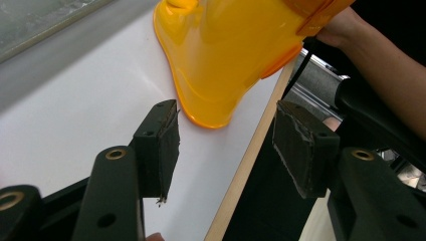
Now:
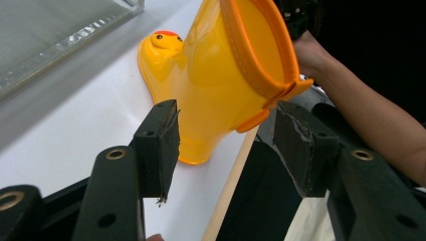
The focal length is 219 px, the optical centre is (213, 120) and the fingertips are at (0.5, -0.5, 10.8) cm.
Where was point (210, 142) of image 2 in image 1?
[231, 99]
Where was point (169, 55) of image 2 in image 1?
[185, 15]
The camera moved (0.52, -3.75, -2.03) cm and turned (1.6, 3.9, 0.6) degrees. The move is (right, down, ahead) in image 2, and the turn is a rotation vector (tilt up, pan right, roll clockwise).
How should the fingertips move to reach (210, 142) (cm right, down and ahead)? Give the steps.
Same point in image 1: (231, 99)
Lens distortion: small
Corrected for the turn = (231, 99) rotated by (-1.6, -3.9, -0.6) degrees = (216, 105)
Parallax in y = 105 - 142 = -37 px
Pixels from centre = 105 - 120 = -15 px
Depth = (focal length · move down - pixels from centre · move ahead) / parallax = (219 · (-3.75) - (-15) · (-2.03)) / (-37) = (-821.25 - 30.45) / (-37) = -851.7 / (-37) = 23.0 cm
Right of the camera = (x - centre x) · depth / focal length = (210 - 213) · 23.0 / 219 = -0.3 cm
Down from the camera = (y - centre y) · depth / focal length = (142 - 120) · 23.0 / 219 = 2.3 cm
Offset = (right, down, depth) - fingertips = (-0.3, 2.3, 23.0) - (0.5, -0.5, 10.8) = (-0.8, 2.8, 12.2) cm
Would closing now pinch that exact spot? no
